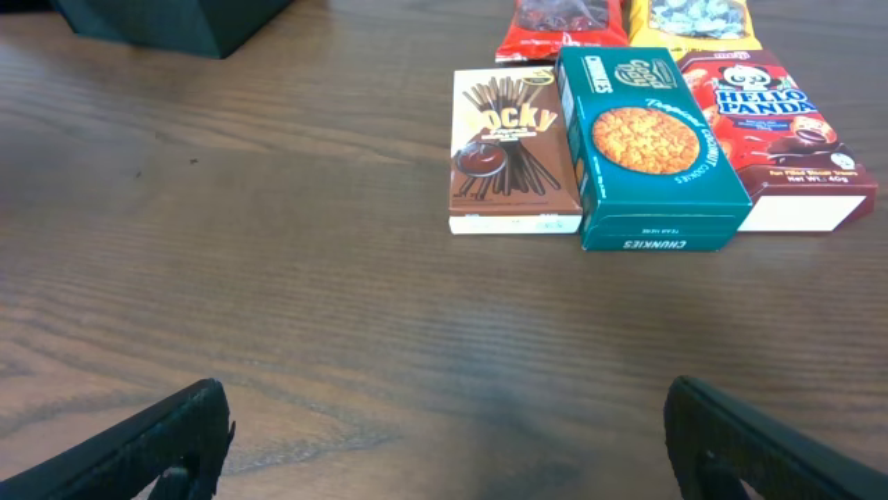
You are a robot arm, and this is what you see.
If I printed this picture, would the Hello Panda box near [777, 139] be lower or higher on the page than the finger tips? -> higher
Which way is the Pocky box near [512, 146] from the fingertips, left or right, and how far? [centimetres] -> right by 4.4 cm
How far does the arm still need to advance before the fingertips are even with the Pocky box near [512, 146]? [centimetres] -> 21.0 cm
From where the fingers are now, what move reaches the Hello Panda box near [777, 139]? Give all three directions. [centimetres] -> right by 19.4 cm, then up by 2.1 cm, then forward by 19.1 cm
